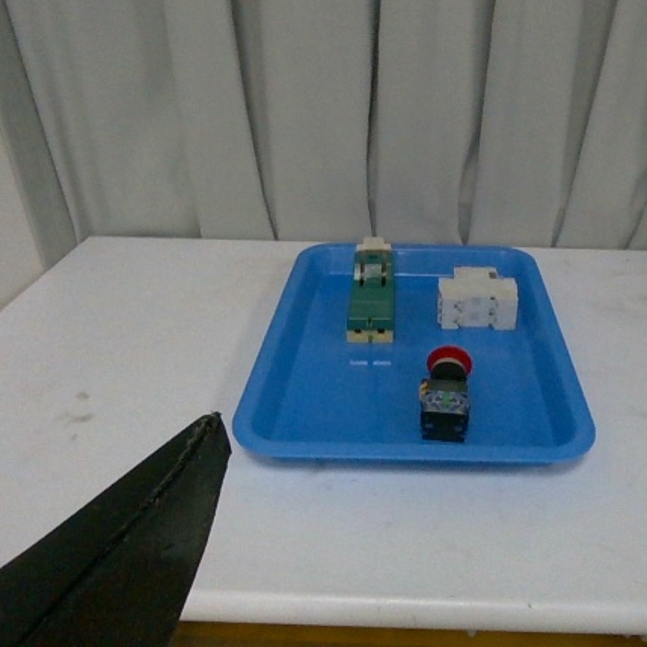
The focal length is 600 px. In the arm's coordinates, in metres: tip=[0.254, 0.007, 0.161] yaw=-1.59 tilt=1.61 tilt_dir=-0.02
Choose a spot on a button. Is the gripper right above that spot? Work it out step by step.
Button: pixel (445, 395)
Spot straight below the gripper: below the image
Gap right in the image ~ 0.025 m
Gap up in the image ~ 0.287 m
Image right, in the arm's axes = (cos(yaw), sin(yaw)) = (cos(-1.59), sin(-1.59)) = (-0.019, -1.000)
Image up, in the arm's axes = (-sin(yaw), cos(yaw)) = (1.000, -0.019)
Move = gap right * image right + gap up * image up = 0.025 * (-0.019, -1.000) + 0.287 * (1.000, -0.019) = (0.287, -0.030) m
Target = tip + move = (0.254, 0.007) + (0.287, -0.030) = (0.541, -0.023) m
Distance to move = sqrt(0.287**2 + (-0.030)**2) = 0.289 m
Lined up (within 0.02 m)? 0.289 >= 0.02, so no
